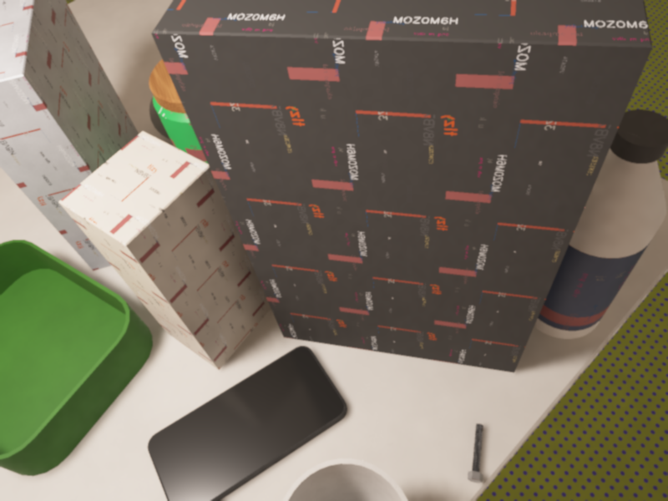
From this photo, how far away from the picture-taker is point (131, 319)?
1.467ft

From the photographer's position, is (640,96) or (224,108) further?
(640,96)

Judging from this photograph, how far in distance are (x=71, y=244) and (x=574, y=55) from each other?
457 mm

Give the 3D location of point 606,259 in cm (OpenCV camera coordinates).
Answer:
(17.6, 0.6, 34.6)

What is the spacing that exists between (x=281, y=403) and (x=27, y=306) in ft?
0.917

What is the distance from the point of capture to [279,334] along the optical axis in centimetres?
47.5

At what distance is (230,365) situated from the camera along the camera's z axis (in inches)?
18.22

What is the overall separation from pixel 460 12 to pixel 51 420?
0.392 meters

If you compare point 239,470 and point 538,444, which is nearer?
point 239,470

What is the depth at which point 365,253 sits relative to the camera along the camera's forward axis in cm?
33.3

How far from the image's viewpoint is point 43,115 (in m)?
0.391

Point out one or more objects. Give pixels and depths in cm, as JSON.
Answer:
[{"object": "box", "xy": [406, 155], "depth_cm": 25.6}, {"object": "bolt", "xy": [477, 456], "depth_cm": 39.1}, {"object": "phone", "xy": [246, 428], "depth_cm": 42.1}]

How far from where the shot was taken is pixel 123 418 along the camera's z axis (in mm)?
446

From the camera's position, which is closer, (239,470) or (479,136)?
(479,136)

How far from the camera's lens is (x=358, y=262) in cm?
34.4

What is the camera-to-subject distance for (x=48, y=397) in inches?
18.17

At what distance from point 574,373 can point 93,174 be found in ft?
1.263

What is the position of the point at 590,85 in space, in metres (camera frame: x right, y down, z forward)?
(0.098, -0.063, 0.204)
